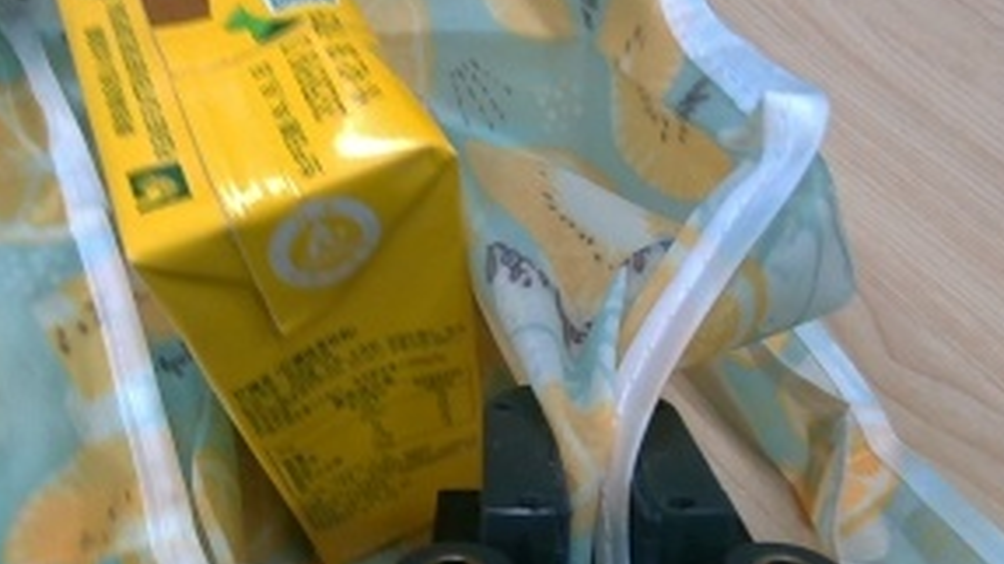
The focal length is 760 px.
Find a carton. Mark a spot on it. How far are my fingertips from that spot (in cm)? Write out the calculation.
Where the fingertips would meet: at (566, 443), depth ≈ 11.2 cm
Carton: at (278, 159), depth ≈ 9.0 cm
Ahead = object depth - fingertip depth = 9.0 - 11.2 = -2.2 cm
Right of the fingertips ≈ -3.6 cm
Down from the fingertips ≈ -3.5 cm
Distance = √(ahead² + right² + down²) = √((-2.2)² + (-3.6)² + (-3.5)²) = 5.5 cm
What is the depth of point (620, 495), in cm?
8.5
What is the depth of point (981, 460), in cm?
18.5
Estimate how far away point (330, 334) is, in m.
0.110
